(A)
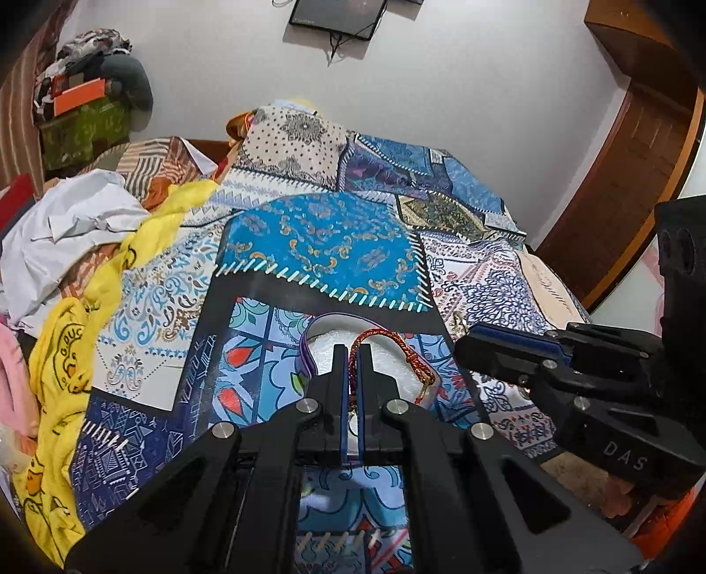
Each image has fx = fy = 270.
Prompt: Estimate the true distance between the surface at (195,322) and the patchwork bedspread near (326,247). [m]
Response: Around 0.157 m.

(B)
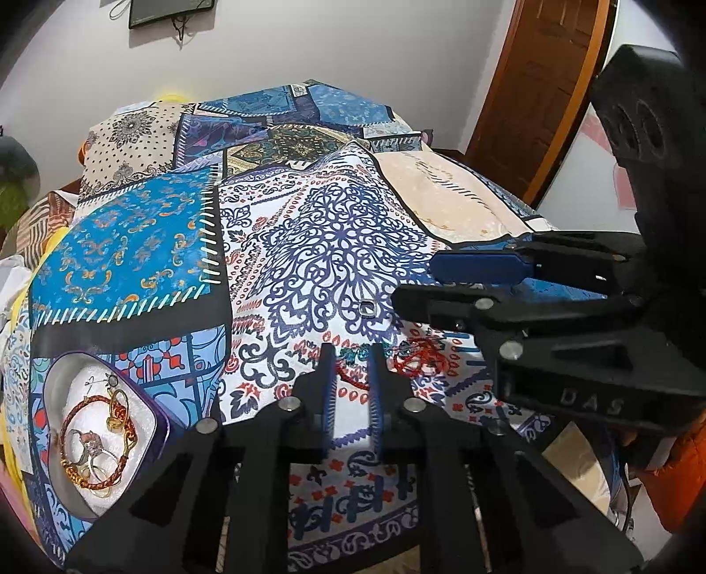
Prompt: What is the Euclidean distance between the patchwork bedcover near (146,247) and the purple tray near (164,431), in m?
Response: Around 0.166 m.

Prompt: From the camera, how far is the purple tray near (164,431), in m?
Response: Around 0.090 m.

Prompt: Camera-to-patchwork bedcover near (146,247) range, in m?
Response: Around 0.184 m.

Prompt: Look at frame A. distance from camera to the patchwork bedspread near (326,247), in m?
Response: Around 0.292 m.

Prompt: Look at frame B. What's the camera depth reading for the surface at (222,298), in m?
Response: Around 0.176 m.

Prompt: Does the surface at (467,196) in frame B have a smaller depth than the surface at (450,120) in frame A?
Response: Yes.

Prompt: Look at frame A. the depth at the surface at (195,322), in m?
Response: Around 0.194 m.

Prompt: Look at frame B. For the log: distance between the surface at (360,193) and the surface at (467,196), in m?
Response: Around 0.146 m.

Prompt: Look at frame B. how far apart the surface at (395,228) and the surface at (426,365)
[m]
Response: Around 0.108 m.

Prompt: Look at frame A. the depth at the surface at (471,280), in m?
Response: Around 0.305 m.

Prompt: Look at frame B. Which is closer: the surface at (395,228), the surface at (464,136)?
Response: The surface at (395,228).

